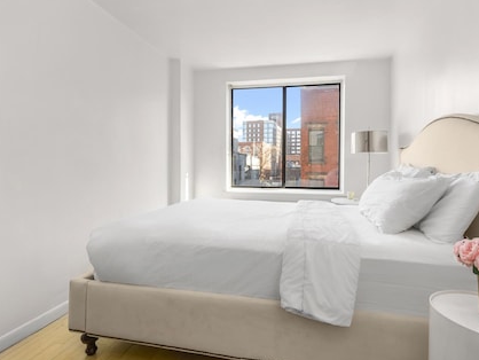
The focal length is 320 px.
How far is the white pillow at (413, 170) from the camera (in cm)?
221.2
